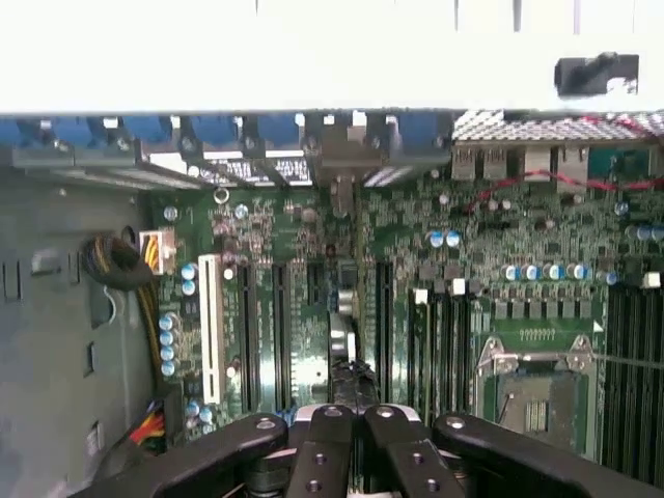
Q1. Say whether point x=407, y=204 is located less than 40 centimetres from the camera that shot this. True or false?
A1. true

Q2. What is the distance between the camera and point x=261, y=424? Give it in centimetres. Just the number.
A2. 10.1

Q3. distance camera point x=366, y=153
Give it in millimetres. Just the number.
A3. 134

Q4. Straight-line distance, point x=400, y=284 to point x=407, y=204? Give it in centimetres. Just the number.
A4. 4.8

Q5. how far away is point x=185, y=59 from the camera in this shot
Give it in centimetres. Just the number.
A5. 8.9

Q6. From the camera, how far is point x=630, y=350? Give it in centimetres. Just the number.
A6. 25.0

